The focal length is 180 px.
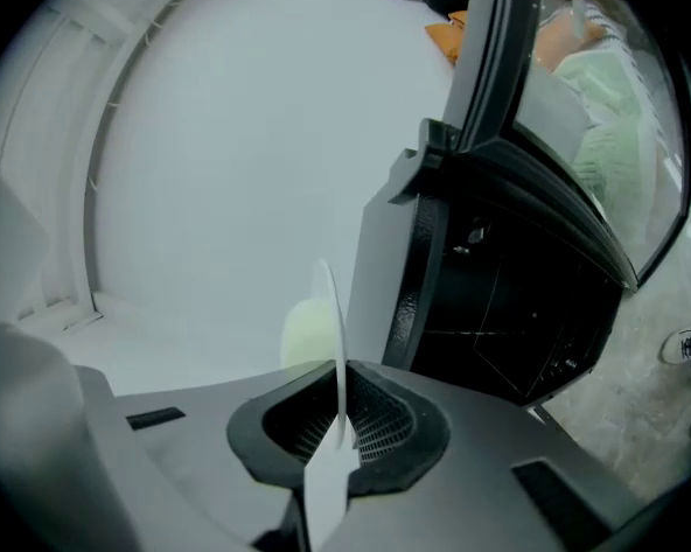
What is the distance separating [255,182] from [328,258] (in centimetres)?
39.5

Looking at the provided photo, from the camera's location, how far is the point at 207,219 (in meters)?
0.574

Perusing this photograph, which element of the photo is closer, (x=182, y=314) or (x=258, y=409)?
(x=258, y=409)

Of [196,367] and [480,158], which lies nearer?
[480,158]

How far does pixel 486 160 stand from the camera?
73 mm

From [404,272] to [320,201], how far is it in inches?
21.06

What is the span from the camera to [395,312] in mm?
143

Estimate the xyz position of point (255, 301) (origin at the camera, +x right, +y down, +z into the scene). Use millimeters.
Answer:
(-354, 101, 640)

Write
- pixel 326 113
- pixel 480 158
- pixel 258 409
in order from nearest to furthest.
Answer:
pixel 258 409
pixel 480 158
pixel 326 113

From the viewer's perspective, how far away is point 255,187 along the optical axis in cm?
56.4

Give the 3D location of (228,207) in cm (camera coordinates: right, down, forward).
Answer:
(-44.4, -26.3, 57.1)

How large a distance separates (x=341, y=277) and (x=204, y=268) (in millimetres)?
564

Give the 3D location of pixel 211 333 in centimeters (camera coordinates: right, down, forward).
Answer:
(-59.8, 25.7, 65.6)

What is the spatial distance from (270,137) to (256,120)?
11.2 cm

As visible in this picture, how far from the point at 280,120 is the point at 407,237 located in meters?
0.741

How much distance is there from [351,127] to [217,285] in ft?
2.647

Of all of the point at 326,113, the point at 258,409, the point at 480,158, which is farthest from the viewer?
the point at 326,113

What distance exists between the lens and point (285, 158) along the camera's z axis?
1.806 feet

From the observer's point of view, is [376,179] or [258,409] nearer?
[258,409]

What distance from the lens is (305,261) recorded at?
2.040ft

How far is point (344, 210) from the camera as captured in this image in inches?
23.44

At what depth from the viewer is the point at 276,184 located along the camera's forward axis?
22.33 inches

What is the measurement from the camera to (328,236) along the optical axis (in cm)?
60.9
